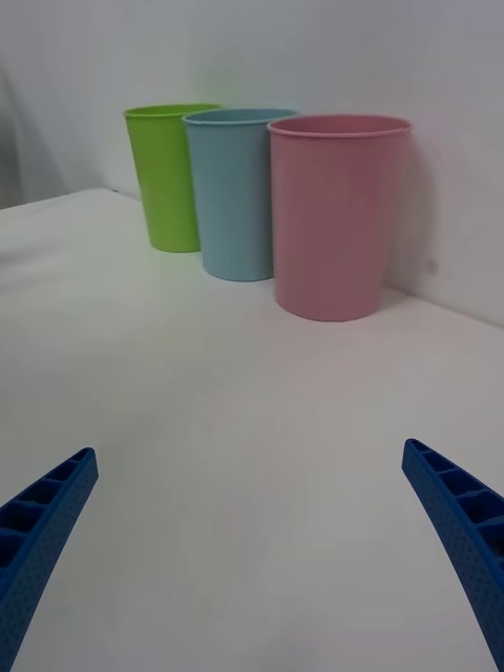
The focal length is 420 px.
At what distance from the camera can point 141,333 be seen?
526mm

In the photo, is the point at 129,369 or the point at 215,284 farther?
the point at 215,284

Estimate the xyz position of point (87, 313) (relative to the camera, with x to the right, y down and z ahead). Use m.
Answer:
(-0.223, -0.036, 0.574)

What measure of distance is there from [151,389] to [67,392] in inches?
3.52

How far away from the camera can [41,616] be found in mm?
258

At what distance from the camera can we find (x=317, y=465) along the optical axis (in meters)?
0.348

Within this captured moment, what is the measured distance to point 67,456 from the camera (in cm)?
36.4

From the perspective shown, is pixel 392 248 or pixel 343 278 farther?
pixel 392 248

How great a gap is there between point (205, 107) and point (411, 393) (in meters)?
0.588

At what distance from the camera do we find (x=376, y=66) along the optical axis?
1.618 ft

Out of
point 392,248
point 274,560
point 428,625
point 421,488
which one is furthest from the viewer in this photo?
point 392,248

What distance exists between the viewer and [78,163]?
46.37 inches

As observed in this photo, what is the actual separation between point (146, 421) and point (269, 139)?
0.372m

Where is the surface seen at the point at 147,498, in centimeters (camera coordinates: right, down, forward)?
(-8.0, 12.6, 32.7)

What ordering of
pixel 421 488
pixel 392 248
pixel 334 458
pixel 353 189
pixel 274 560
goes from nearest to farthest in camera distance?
pixel 421 488, pixel 274 560, pixel 334 458, pixel 353 189, pixel 392 248

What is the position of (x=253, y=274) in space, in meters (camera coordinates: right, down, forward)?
(0.009, -0.098, 0.627)

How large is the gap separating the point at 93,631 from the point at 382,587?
0.184 metres

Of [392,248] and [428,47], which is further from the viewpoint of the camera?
[392,248]

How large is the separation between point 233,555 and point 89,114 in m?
1.095

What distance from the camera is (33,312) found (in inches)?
22.91

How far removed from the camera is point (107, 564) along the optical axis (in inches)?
11.19

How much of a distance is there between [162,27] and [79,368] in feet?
2.079

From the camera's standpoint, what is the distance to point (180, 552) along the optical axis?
0.290 m
